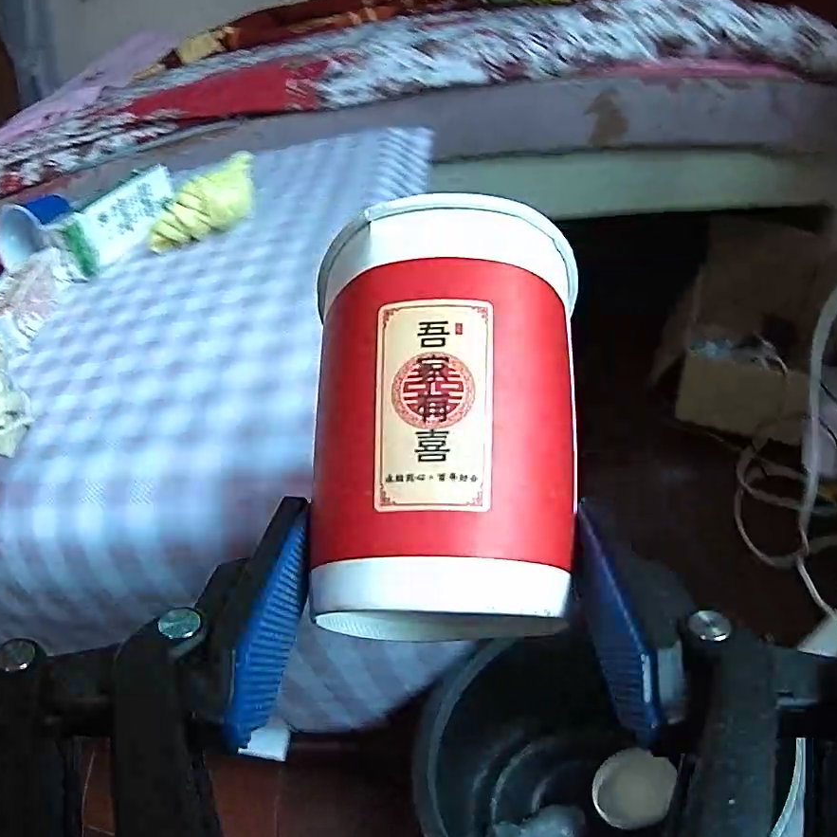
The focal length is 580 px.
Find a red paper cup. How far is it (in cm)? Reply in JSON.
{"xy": [445, 390], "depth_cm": 9.8}
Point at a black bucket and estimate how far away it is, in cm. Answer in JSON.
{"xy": [515, 736], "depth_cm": 44.0}
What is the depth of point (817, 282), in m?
0.81
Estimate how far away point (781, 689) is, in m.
0.06
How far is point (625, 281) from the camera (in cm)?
106.8
